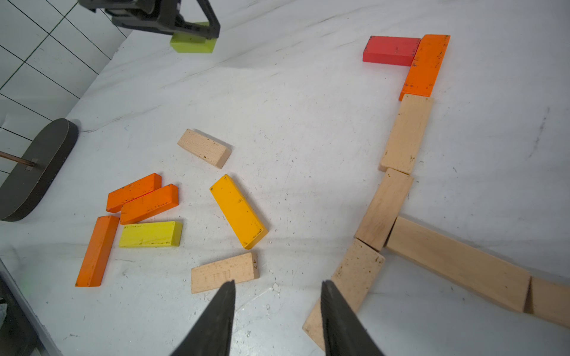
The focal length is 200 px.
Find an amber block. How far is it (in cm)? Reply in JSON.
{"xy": [238, 211], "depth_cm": 23.4}
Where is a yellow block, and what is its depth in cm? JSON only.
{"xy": [150, 235], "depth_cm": 25.9}
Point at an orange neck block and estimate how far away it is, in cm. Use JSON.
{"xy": [426, 64], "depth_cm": 23.5}
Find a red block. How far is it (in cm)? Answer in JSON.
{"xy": [389, 51], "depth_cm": 25.8}
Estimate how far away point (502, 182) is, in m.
0.18
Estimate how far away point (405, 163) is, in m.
0.20
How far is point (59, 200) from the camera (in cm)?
36.7
